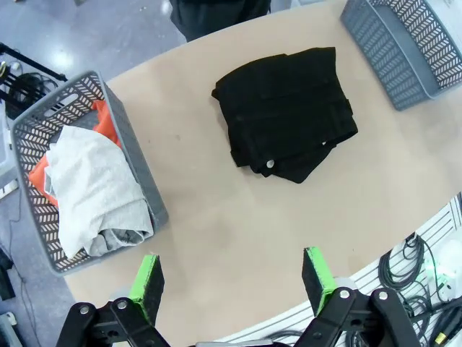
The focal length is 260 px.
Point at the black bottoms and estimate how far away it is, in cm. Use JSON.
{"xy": [285, 111], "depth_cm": 42.9}
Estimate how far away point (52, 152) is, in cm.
32.5
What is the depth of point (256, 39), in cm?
51.5
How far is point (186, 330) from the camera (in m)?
0.472
